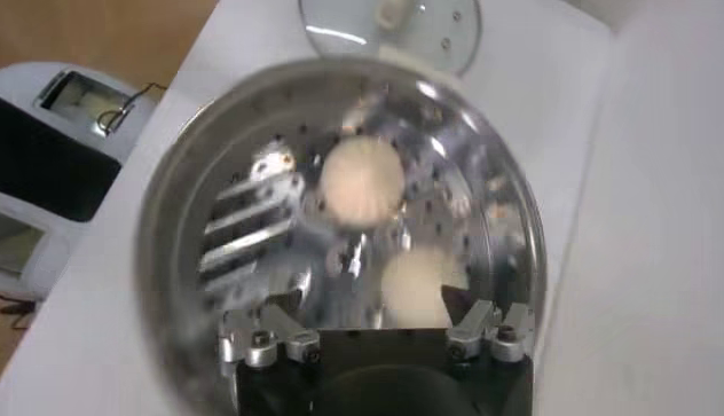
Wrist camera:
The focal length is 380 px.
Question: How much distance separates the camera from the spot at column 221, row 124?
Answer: 29.0 centimetres

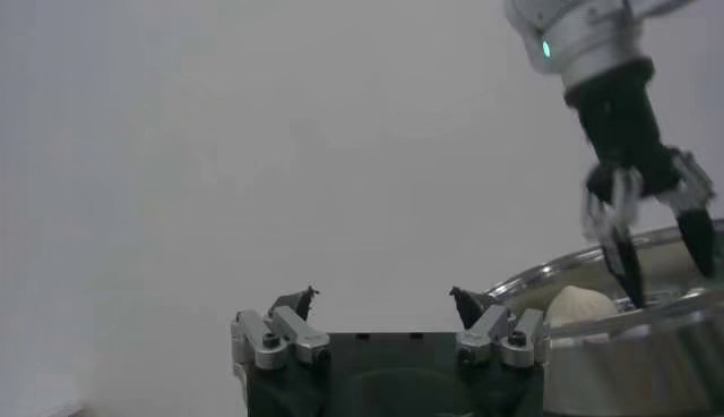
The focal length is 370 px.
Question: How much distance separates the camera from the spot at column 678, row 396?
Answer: 24.4 centimetres

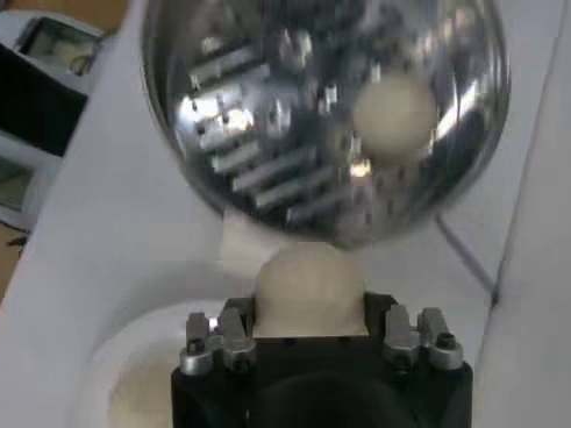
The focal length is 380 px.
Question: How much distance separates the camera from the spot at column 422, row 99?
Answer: 32.7 centimetres

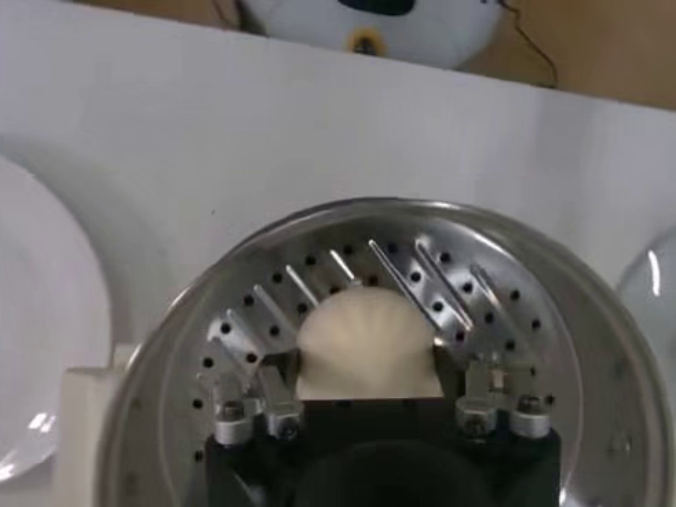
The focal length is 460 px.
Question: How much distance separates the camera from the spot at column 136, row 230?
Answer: 42.3 centimetres

